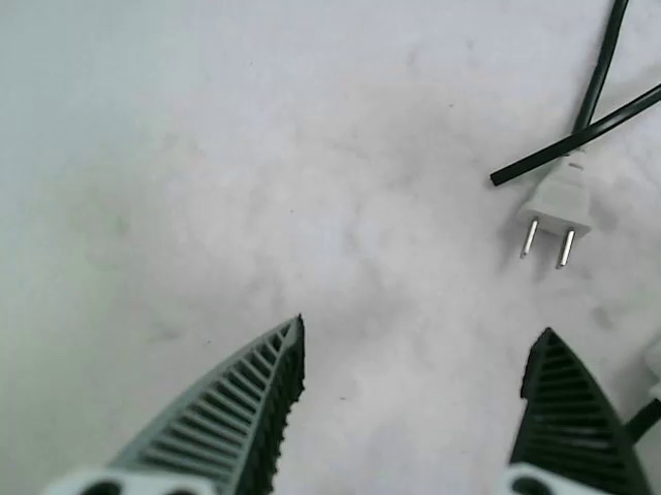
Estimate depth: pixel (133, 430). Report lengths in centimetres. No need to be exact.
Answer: around 16 centimetres
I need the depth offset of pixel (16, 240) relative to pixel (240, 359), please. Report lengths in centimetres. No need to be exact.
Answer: around 8 centimetres
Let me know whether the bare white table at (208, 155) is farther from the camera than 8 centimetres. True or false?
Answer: true
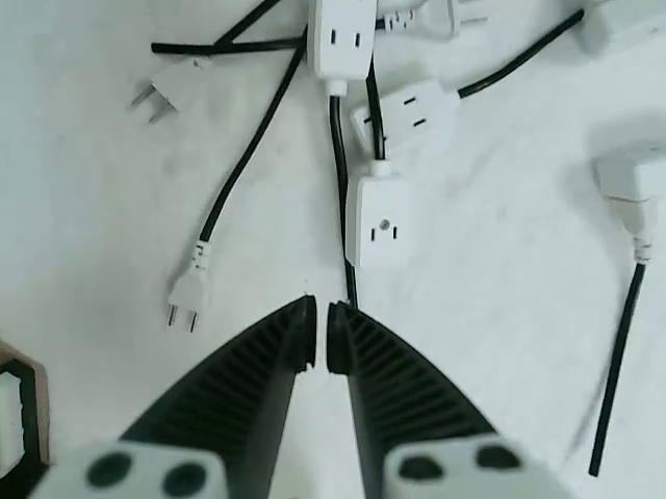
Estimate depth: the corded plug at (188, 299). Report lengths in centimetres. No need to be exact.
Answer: around 27 centimetres
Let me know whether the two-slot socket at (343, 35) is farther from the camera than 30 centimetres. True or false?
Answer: false
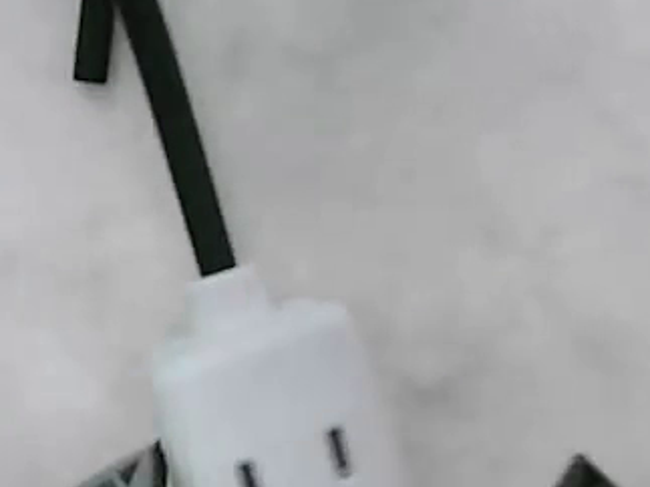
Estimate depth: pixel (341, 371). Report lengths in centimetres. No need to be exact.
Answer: around 12 centimetres
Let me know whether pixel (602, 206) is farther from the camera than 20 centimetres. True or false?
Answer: false
